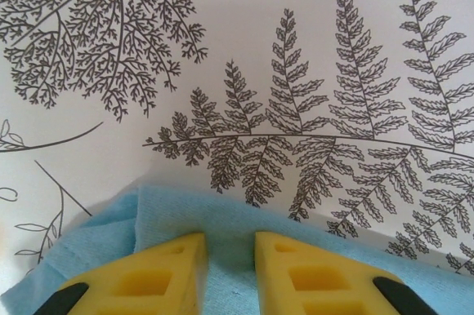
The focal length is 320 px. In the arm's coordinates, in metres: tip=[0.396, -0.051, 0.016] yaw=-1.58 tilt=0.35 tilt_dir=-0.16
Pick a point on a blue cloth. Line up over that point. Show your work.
Blue cloth: pixel (149, 216)
Going straight down, the gripper lands at: (229, 245)
Offset right in the picture ≈ -0.022 m
Offset up in the picture ≈ 0.011 m
Picture right, in the arm's axes = (cos(yaw), sin(yaw)) = (cos(-1.58), sin(-1.58)) = (-0.009, -1.000)
Picture up, in the arm's axes = (-sin(yaw), cos(yaw)) = (1.000, -0.009)
Move = offset right × picture right + offset up × picture up = -0.022 × (-0.009, -1.000) + 0.011 × (1.000, -0.009) = (0.011, 0.022) m
Target = tip + move = (0.396, -0.051) + (0.011, 0.022) = (0.407, -0.029) m
Distance to move = √(0.011² + 0.022²) = 0.025 m
Already lined up (within 0.02 m)? 0.025 ≥ 0.02, so no
